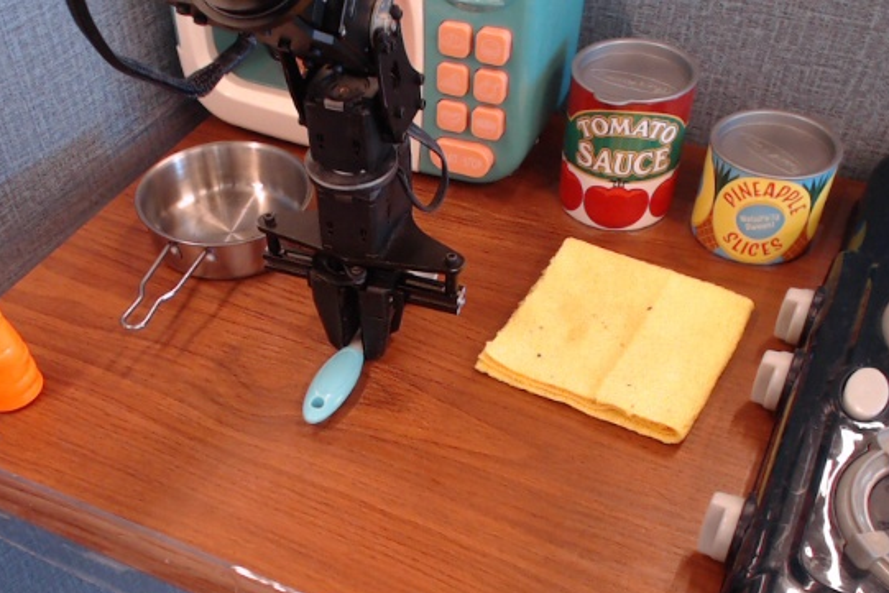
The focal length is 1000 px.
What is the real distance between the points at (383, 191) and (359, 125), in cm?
4.0
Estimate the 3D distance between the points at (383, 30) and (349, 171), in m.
0.067
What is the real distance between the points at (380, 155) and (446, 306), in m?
0.080
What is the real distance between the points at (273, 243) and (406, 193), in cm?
6.9
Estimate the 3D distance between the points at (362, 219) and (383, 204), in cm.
1.2
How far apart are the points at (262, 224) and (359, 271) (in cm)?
5.1
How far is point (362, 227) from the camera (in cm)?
44.0
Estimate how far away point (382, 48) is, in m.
0.373
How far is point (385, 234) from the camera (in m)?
0.452
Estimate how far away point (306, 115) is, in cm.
42.1
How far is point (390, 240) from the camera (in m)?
0.461
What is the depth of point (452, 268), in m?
0.446
